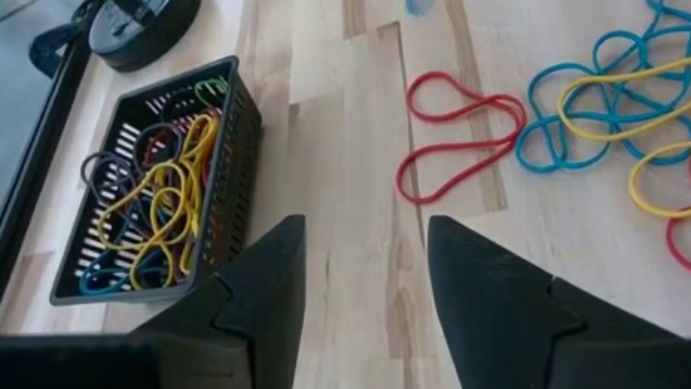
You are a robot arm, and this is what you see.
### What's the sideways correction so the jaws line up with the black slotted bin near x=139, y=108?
Left: 14.8 cm

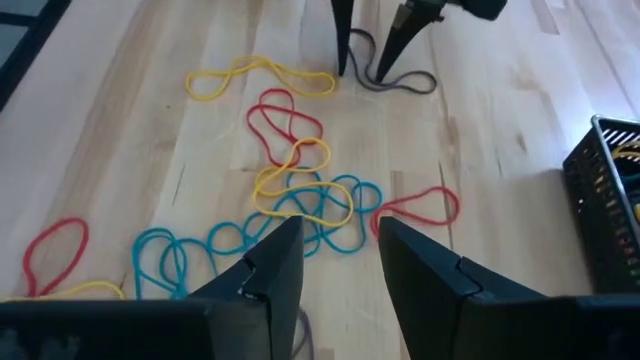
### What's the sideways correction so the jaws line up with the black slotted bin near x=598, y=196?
Right: 19.9 cm

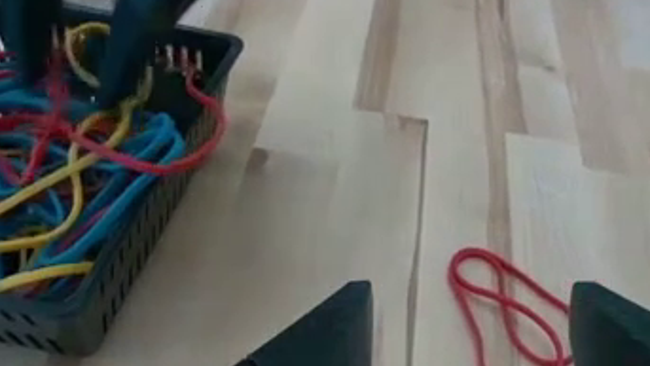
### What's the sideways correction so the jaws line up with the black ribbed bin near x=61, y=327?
Left: 11.9 cm

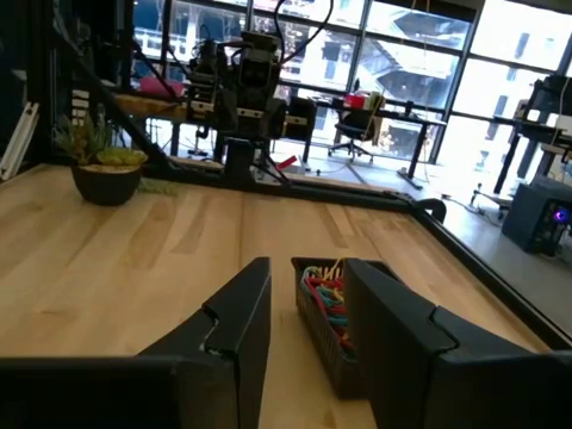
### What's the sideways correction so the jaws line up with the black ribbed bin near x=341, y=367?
Right: 3.7 cm

